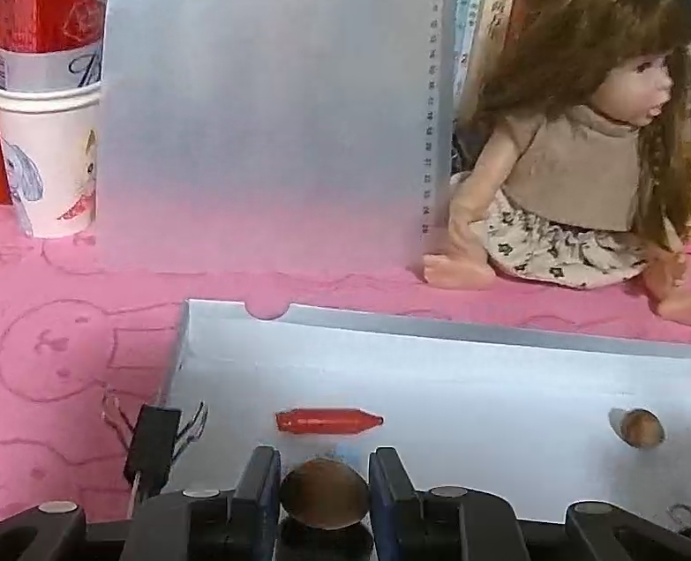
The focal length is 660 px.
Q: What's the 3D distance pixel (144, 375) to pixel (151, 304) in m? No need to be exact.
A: 0.06 meters
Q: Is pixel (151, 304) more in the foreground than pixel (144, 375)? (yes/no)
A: No
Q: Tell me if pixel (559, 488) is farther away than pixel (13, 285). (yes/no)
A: No
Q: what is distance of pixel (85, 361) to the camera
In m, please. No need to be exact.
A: 0.30 meters
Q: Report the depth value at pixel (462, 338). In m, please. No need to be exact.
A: 0.32 meters
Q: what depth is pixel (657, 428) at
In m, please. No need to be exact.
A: 0.30 meters
